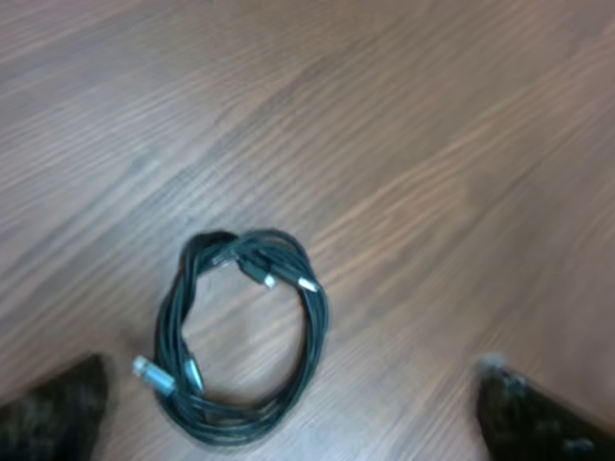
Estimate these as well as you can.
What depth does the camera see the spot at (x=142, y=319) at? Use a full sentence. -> Looking through the camera, the spot at (x=142, y=319) is about 28.1 centimeters away.
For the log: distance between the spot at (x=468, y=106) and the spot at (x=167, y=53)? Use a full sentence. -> The spot at (x=167, y=53) lies at a distance from the spot at (x=468, y=106) of about 27.8 centimeters.
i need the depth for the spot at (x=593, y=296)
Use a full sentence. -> Along the camera's viewing axis, the spot at (x=593, y=296) is 44.2 centimeters out.
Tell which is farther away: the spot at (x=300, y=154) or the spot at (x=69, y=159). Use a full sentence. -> Of the two, the spot at (x=300, y=154) and the spot at (x=69, y=159), the farther is the spot at (x=300, y=154).
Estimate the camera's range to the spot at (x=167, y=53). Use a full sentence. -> The distance from the camera to the spot at (x=167, y=53) is 30.5 centimeters.
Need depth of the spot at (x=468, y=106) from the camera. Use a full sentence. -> The distance from the camera to the spot at (x=468, y=106) comes out to 40.5 centimeters.
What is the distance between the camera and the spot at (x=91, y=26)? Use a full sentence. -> The distance from the camera to the spot at (x=91, y=26) is 28.8 centimeters.
